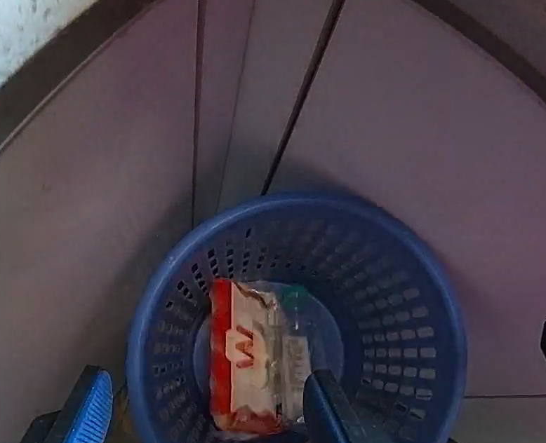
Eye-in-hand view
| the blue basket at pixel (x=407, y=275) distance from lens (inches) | 13.3 |
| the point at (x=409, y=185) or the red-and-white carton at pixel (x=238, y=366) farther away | red-and-white carton at pixel (x=238, y=366) |
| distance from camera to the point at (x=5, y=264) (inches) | 6.2 |
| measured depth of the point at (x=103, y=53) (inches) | 5.6 |
